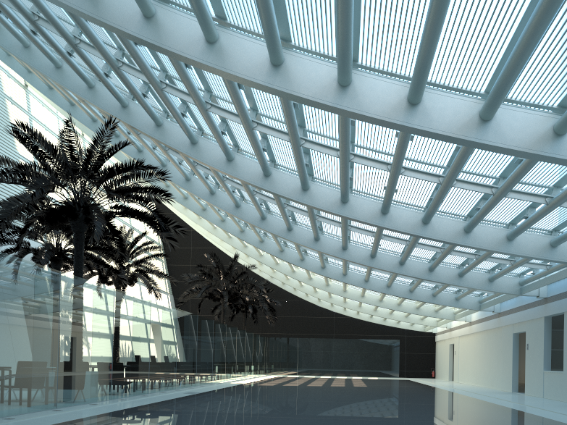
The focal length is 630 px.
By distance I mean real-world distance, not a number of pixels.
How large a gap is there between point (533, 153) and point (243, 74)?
13.0ft

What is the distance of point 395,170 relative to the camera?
38.1ft

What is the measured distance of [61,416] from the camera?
10.4m

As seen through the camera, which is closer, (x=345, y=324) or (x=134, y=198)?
(x=134, y=198)

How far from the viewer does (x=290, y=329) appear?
4492cm

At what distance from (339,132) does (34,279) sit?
19.2ft

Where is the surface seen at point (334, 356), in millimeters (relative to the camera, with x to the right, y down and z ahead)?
(3574, 9867, 42891)

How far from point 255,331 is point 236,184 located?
1107 inches

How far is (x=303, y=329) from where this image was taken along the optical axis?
44.8 metres

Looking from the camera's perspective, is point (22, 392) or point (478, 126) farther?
point (22, 392)

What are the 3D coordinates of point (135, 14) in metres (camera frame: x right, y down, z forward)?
(-2.02, -2.63, 9.48)

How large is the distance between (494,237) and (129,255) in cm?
1748

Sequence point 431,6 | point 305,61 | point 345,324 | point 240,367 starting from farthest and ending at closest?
point 345,324 > point 240,367 > point 305,61 > point 431,6

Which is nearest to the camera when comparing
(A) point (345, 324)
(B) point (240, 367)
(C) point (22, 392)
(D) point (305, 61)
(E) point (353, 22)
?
(E) point (353, 22)

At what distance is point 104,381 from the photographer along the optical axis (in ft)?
46.1

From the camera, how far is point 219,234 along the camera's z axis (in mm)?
33908

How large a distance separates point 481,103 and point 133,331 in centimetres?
1083

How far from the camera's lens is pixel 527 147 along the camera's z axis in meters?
8.53

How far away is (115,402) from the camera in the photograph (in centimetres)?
1359

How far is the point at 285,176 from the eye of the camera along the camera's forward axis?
1520 cm

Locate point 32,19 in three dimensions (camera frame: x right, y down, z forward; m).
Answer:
(-4.82, -3.59, 13.28)

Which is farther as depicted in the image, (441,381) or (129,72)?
(441,381)

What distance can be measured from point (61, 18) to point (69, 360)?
659 cm
